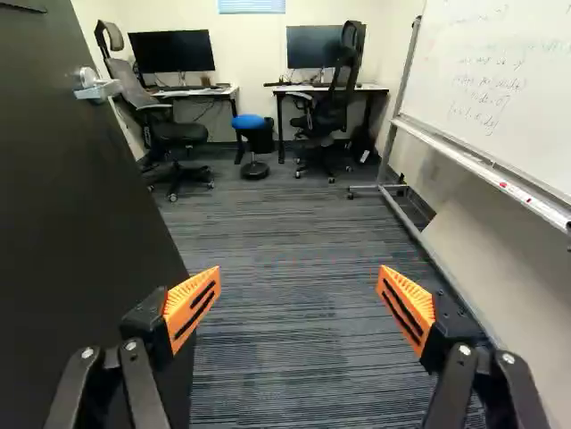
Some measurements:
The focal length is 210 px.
is the silver lever handle near (98, 88) behind point (358, 199) depth-wise No.
Depth reading at point (348, 200)? Round it. Tell me briefly. In camera coordinates, point (348, 200) has a depth of 77 inches.
What distance is point (525, 66) from the camera at? Round it. Tell me briefly. The camera's distance to point (525, 66) comes out to 28 inches.
